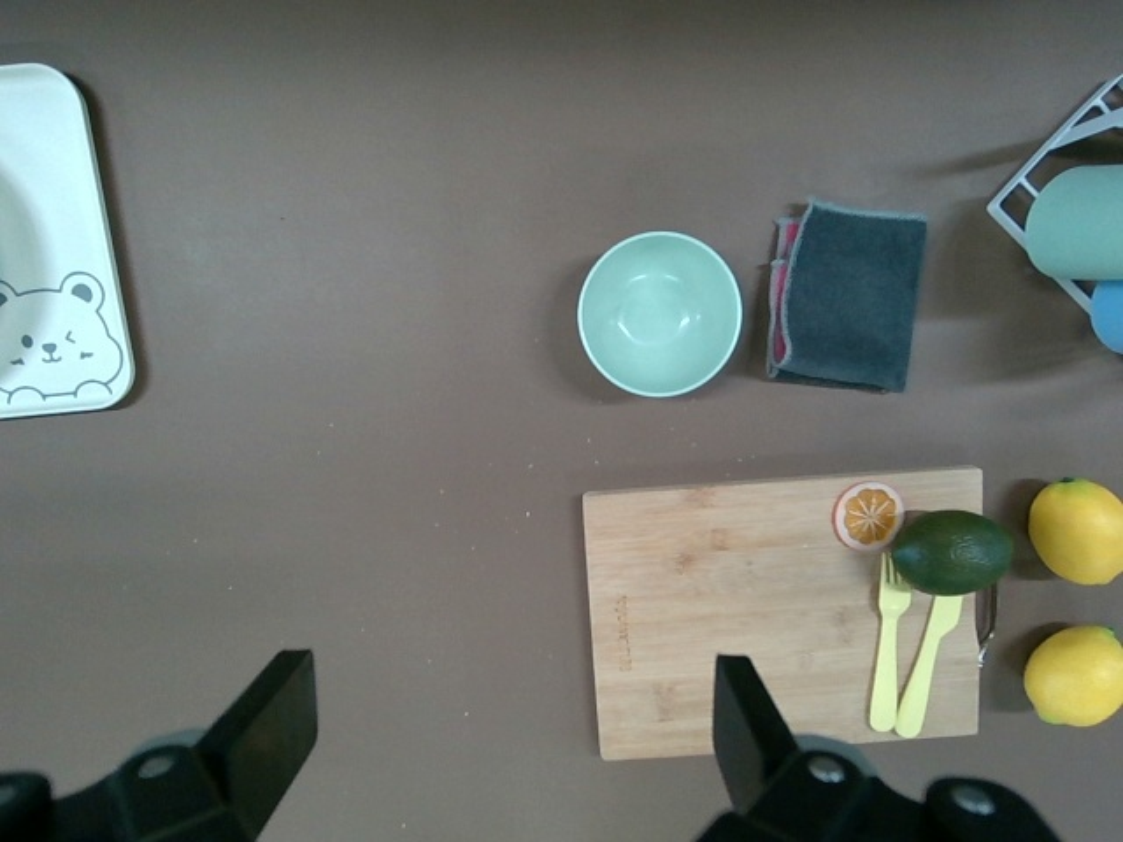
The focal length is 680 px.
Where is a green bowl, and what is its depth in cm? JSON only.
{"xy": [660, 314], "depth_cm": 53.5}
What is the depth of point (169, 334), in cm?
55.4
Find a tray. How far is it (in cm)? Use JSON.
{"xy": [55, 244], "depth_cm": 54.0}
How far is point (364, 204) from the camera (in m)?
0.539
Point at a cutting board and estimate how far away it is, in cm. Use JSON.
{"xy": [737, 616], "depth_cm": 56.8}
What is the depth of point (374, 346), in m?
0.555
